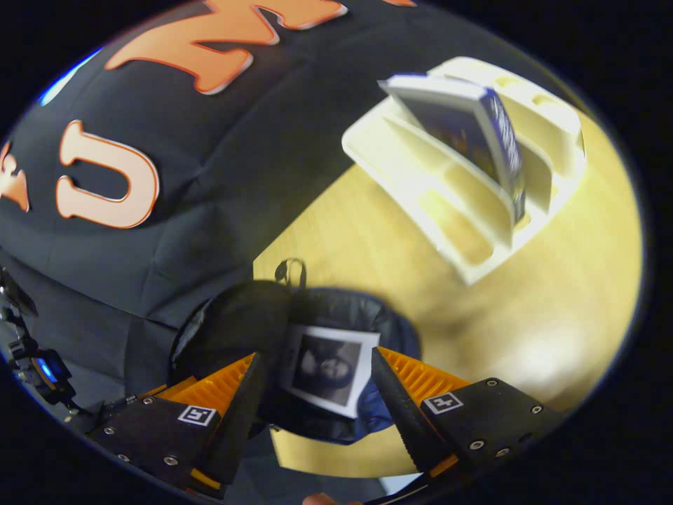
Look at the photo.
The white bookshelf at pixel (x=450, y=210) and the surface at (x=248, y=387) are 37.9 centimetres apart.
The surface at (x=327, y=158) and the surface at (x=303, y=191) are 12.1 centimetres apart.
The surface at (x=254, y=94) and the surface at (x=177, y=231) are 40.9 centimetres apart.
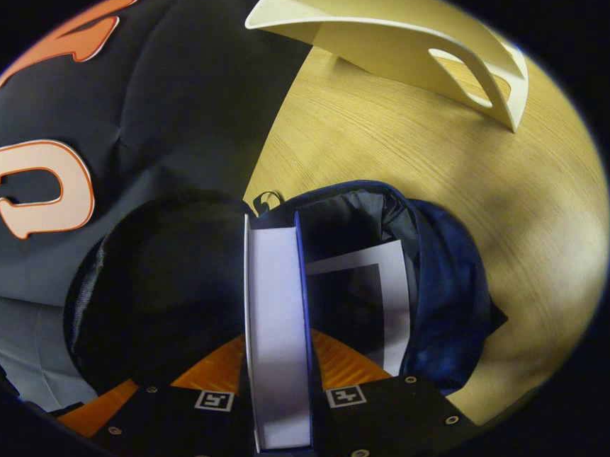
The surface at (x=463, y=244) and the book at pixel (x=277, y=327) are 15.3 centimetres apart.
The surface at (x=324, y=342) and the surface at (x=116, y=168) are 46.0 centimetres apart.
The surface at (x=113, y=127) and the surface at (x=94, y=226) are 27.5 centimetres apart.
